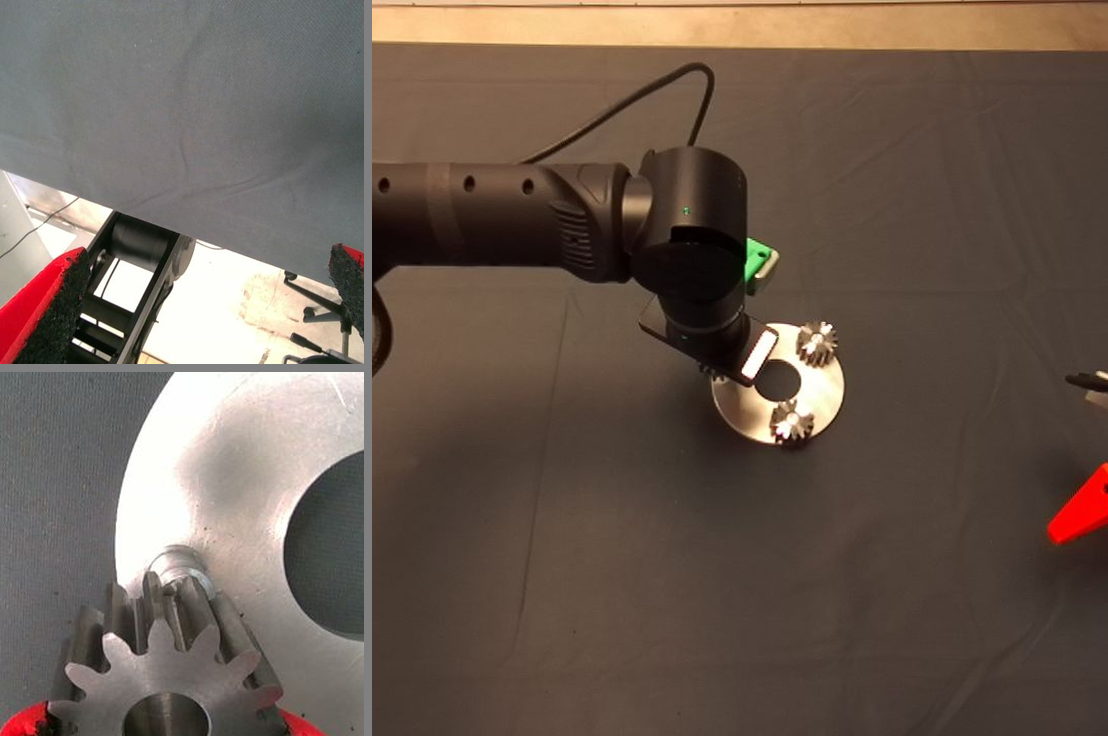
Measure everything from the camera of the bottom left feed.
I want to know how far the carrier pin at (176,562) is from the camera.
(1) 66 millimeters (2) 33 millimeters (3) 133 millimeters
3
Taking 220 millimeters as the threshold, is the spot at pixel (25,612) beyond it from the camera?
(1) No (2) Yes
1
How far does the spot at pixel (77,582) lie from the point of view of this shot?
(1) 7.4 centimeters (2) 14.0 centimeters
2
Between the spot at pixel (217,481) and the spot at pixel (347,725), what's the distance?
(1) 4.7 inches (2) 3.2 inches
2
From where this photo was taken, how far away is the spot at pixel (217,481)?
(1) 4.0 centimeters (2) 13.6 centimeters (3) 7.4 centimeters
2
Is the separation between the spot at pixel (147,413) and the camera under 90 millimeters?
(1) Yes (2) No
2
